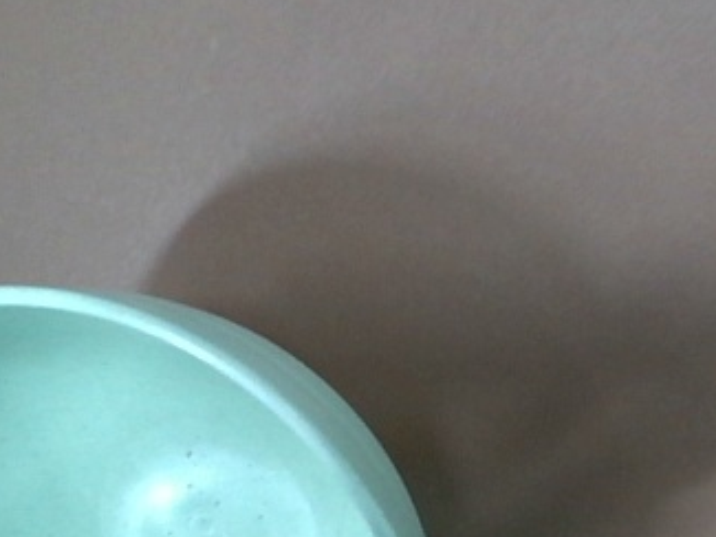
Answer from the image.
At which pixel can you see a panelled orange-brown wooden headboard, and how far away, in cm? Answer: I can't answer that: there isn't a panelled orange-brown wooden headboard in the photo.
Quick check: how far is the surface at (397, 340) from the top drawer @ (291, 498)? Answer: No top drawer in view, so I can't say.
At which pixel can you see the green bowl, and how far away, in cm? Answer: (49, 529), 18.9 centimeters
